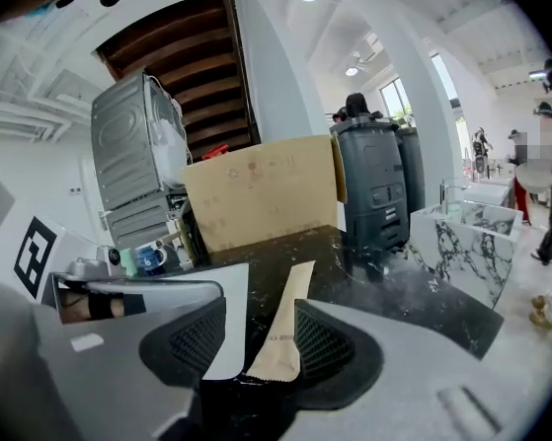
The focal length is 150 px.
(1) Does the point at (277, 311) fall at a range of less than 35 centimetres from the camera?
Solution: yes
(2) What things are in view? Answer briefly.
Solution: Cardboard box, dark bins, paper packet, gripper, sink
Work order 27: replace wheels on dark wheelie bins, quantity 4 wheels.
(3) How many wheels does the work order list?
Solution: 4 wheels
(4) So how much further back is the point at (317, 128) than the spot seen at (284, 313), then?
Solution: The point at (317, 128) is 46.2 centimetres farther back.
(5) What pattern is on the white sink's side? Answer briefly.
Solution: Dark marble veining
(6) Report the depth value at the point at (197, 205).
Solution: Looks like 43.7 centimetres.
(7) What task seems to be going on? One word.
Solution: Grasping
